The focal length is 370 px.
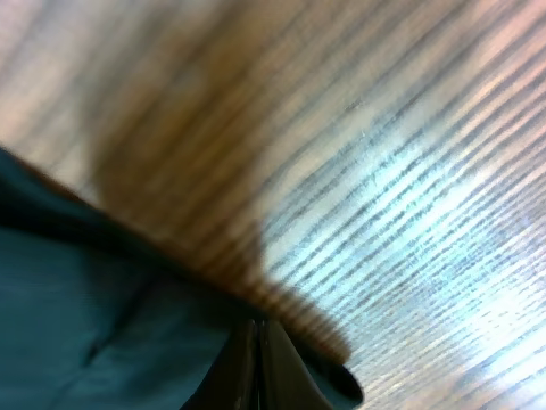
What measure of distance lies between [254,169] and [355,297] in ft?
0.17

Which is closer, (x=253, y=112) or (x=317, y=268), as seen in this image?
(x=253, y=112)

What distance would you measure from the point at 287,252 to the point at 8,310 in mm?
81

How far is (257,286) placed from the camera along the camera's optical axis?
0.11 m

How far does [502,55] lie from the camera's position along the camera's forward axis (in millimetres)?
81

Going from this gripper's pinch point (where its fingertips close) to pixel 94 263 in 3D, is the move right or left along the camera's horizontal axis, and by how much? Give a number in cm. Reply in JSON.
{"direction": "left", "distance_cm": 4.3}

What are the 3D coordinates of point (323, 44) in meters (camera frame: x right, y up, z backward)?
(0.011, 0.033, -0.077)

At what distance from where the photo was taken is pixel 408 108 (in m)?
0.09

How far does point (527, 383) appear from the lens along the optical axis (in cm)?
13.5

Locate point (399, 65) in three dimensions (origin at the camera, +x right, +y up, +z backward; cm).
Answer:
(2.7, 3.0, -8.1)

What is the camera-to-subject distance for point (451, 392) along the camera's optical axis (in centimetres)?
13.5

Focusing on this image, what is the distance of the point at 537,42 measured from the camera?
0.08 metres

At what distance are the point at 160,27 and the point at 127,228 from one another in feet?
0.16

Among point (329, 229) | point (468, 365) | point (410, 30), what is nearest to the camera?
point (410, 30)

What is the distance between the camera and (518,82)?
8.4cm

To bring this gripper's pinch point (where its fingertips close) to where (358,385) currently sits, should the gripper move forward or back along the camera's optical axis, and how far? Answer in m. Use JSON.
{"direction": "forward", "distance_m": 0.032}

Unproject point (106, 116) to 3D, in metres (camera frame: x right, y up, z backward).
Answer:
(-0.037, 0.020, -0.081)

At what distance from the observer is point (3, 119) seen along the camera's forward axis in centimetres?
7.9

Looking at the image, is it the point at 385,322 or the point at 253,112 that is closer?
the point at 253,112

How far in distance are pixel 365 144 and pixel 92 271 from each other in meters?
0.08

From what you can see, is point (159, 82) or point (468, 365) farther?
point (468, 365)

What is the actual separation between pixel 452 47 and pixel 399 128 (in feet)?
0.06

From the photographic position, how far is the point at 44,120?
0.263 feet

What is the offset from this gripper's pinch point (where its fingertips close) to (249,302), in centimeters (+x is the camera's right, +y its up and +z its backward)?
(-0.3, 0.6, -1.4)

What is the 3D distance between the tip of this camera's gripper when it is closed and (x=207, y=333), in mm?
21

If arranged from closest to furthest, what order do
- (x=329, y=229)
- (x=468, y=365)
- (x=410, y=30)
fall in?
(x=410, y=30), (x=329, y=229), (x=468, y=365)

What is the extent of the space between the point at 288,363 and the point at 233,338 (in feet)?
0.05
